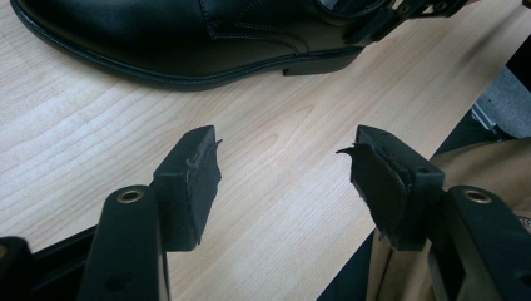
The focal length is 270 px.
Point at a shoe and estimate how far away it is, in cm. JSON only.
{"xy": [184, 45], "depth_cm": 19.5}
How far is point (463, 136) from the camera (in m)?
0.394
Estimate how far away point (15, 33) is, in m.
0.208
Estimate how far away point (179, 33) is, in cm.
18.9
